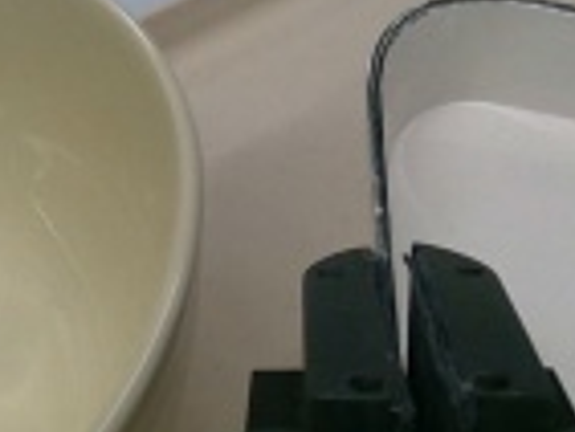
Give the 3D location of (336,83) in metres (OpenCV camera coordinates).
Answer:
(0.011, -0.030, 0.206)

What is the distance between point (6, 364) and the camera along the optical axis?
162 millimetres

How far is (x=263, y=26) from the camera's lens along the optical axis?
21.9 cm

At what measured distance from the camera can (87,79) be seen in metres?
0.13

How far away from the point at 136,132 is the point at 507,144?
0.07 meters

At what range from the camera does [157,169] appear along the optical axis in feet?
0.41

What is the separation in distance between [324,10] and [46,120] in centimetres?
9.6

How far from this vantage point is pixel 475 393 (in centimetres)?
7.3

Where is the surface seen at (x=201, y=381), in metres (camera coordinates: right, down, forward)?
(-0.015, 0.030, 0.158)

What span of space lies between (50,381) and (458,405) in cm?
10.4

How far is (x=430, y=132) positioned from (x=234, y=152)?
1.91 inches

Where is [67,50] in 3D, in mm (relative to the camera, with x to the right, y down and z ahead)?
(-33, -24, 133)

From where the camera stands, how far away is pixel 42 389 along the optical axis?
0.519 feet

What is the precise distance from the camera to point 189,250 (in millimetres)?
101

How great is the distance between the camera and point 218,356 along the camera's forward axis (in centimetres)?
16.1

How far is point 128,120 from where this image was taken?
129 mm

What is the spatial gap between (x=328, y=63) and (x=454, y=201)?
0.208ft
